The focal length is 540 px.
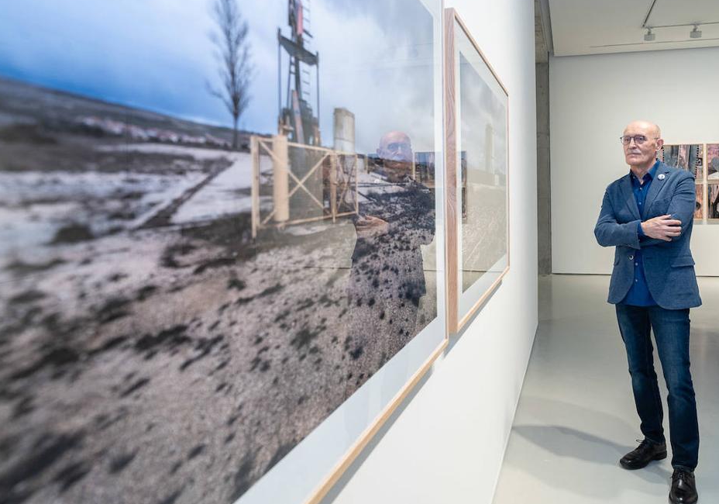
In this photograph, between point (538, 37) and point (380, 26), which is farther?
point (538, 37)

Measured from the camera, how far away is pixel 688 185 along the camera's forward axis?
8.72 ft

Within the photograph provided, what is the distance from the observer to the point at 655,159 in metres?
2.86

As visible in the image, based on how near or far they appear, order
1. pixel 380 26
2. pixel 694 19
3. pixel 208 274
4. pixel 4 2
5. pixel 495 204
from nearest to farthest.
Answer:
pixel 4 2 < pixel 208 274 < pixel 380 26 < pixel 495 204 < pixel 694 19

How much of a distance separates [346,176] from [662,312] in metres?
2.48

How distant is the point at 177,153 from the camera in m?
0.47

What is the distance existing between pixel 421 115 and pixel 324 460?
749mm

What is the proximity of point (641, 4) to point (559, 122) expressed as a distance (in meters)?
2.87

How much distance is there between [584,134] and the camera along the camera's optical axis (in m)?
9.79

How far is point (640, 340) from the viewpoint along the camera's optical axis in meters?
2.94

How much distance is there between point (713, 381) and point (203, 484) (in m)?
4.81

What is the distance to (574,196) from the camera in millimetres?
9948

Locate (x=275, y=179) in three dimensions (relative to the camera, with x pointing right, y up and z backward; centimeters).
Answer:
(-10, 8, -62)

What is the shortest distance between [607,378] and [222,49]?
458cm

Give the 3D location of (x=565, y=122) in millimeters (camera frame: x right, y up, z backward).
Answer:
(3854, 2432, -9900)

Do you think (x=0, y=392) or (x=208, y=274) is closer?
(x=0, y=392)

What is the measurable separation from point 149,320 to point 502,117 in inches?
97.0

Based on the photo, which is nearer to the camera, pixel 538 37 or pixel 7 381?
pixel 7 381

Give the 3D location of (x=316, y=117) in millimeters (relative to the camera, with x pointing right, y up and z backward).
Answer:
(-57, 180, -722)

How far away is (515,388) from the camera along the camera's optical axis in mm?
3626

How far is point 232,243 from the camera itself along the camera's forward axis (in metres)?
0.55

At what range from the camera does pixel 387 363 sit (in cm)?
102

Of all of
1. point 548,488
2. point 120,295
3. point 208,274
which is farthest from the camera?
point 548,488
